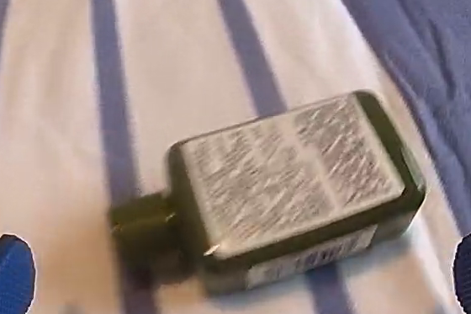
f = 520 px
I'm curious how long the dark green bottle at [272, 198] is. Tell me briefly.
Approximately 3.2 inches.
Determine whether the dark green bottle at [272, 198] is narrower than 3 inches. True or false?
True
